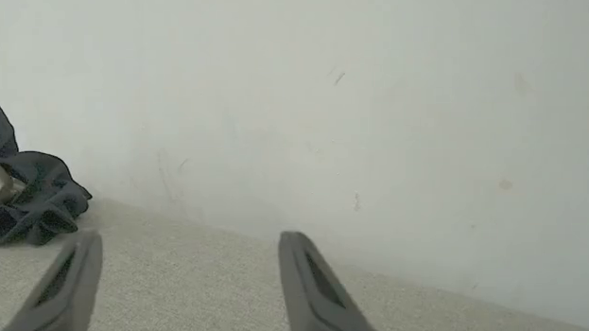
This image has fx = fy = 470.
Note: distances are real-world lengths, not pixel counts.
d(the spot at (446, 35), the spot at (491, 101)) ... 64 mm
farthest of the spot at (343, 0) and the spot at (342, 323) ... the spot at (343, 0)
the spot at (570, 316) camera range ... 457 mm
the spot at (234, 92) distance to camera ... 512 mm
front-most of the spot at (207, 17), the spot at (446, 35) ... the spot at (446, 35)
